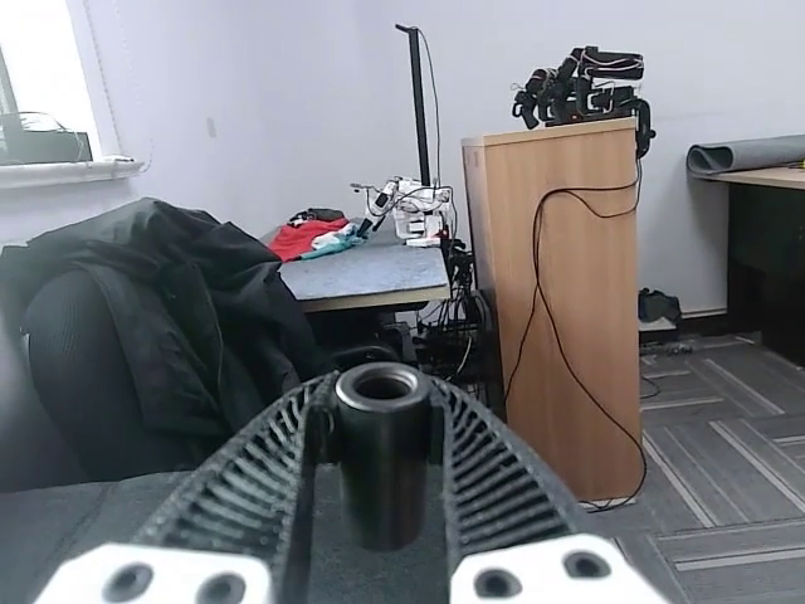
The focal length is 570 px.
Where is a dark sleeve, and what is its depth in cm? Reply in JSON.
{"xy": [380, 459], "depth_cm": 12.1}
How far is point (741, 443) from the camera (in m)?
1.48
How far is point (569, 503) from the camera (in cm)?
8.9
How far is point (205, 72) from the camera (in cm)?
155.6
